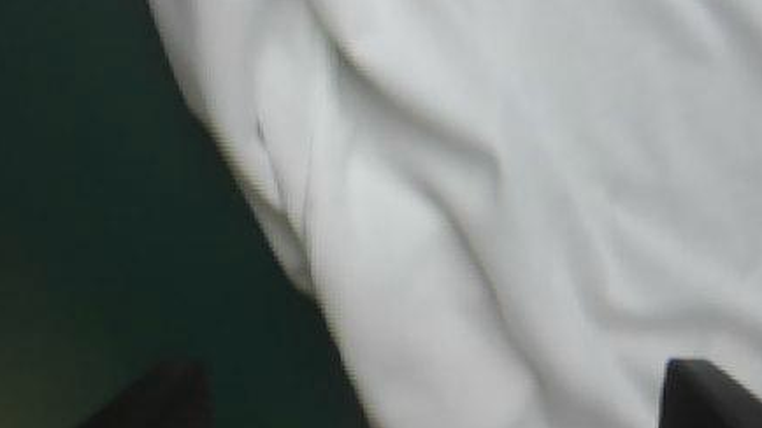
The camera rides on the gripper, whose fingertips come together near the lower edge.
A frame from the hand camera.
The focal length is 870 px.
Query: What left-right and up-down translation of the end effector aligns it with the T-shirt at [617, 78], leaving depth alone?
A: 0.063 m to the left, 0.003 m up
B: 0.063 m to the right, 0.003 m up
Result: B
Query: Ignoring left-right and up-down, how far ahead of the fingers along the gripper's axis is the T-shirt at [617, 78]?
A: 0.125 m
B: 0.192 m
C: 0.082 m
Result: B
